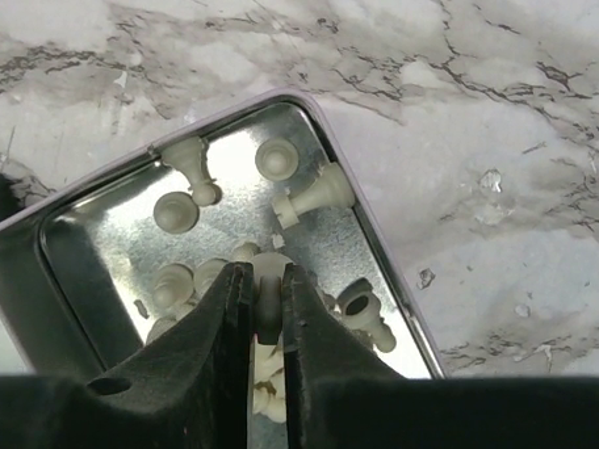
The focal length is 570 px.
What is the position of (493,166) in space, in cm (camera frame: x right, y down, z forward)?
(7.5, -2.3, 22.1)

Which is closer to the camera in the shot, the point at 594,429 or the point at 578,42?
the point at 594,429

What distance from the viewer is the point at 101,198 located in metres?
0.21

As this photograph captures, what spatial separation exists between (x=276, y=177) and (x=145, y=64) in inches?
2.56

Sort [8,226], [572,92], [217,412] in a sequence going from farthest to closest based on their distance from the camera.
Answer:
[572,92] → [8,226] → [217,412]

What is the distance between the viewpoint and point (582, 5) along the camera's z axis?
0.703 ft

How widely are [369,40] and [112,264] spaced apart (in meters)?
0.13

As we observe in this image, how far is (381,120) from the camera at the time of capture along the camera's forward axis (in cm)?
21.7

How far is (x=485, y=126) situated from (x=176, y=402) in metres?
0.19

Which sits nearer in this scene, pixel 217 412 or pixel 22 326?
pixel 217 412

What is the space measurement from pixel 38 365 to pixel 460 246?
0.538 feet

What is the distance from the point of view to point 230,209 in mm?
216

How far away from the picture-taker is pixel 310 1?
210 mm

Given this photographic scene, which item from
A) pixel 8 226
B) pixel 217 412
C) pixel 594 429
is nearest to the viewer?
pixel 594 429

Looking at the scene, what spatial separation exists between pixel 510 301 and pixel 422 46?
0.11 m

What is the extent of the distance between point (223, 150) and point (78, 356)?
0.10 metres

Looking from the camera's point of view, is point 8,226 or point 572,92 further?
point 572,92

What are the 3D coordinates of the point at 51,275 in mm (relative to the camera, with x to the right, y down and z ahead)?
(-94, 19, 215)

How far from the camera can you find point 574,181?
22.3 cm

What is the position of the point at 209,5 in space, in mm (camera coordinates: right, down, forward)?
(-33, -81, 208)

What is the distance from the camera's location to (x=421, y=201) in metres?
0.22

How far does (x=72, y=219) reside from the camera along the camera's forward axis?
0.703ft

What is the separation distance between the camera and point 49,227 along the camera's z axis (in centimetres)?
21.4
